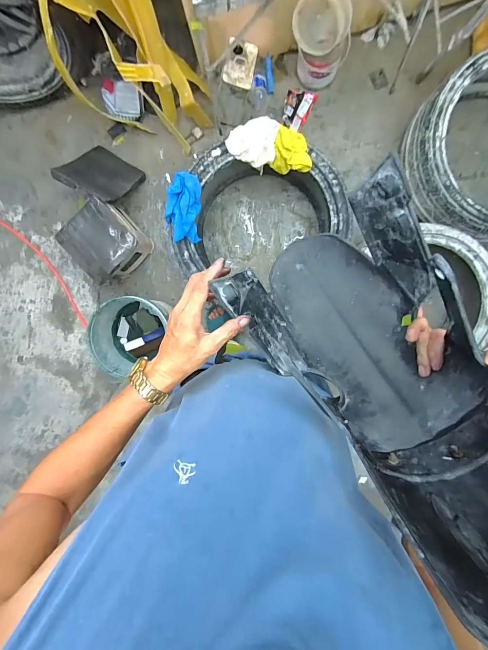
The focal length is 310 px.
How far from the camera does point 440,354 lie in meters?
0.376

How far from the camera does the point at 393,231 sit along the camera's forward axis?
392 millimetres

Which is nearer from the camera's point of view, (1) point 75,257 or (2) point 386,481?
(2) point 386,481

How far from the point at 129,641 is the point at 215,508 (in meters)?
0.086

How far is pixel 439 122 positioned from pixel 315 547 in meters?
1.319

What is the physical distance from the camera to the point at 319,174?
1.098 meters

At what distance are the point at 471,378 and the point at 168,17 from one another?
153.7cm

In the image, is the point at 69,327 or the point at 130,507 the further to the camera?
the point at 69,327

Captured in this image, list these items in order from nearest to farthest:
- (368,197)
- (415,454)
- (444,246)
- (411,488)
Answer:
1. (411,488)
2. (415,454)
3. (368,197)
4. (444,246)

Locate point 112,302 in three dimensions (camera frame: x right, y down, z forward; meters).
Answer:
(-0.493, -0.085, 1.168)

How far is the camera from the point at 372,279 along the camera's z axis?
506mm

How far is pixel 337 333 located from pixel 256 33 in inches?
51.46

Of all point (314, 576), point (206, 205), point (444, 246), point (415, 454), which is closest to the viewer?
point (314, 576)

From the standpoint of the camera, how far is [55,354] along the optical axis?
1467 mm

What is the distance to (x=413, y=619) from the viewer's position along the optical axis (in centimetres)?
21.7

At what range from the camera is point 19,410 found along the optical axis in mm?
1505

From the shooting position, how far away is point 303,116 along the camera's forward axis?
127.9cm

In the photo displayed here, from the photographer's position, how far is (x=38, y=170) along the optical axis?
1.393 metres

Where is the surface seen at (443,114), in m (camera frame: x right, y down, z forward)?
(0.670, -0.706, 1.041)

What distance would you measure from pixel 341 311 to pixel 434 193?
2.870ft

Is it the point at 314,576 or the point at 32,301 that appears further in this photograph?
the point at 32,301

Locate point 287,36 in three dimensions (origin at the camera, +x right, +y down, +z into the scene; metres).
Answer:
(0.168, -1.123, 1.209)

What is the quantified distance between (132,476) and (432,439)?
300mm
